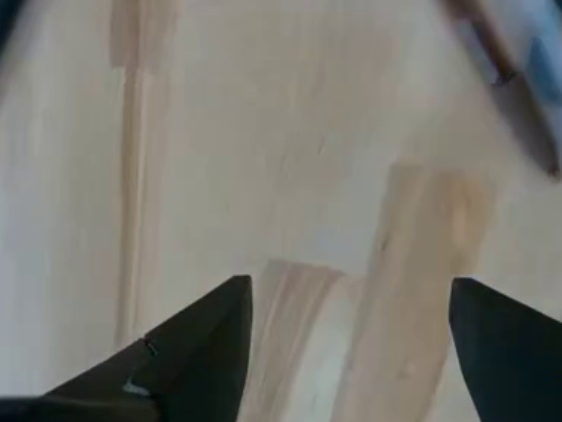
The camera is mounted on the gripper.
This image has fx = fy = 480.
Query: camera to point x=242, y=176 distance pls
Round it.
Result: About 19 centimetres.
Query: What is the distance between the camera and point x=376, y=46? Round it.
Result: It's roughly 17 centimetres from the lens.
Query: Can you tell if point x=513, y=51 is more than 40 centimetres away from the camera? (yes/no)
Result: No
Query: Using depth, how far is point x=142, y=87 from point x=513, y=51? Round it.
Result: 14 centimetres
